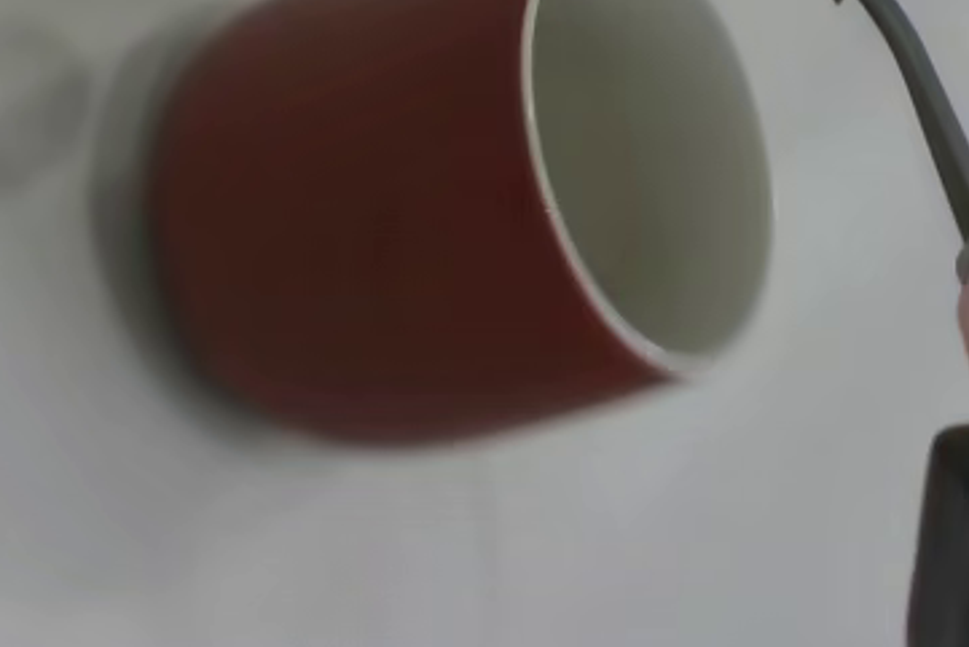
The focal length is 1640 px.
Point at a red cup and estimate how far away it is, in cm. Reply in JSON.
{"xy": [463, 189], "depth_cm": 25.0}
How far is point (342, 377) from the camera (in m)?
0.281
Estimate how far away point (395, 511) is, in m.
0.342
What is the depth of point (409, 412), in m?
0.283
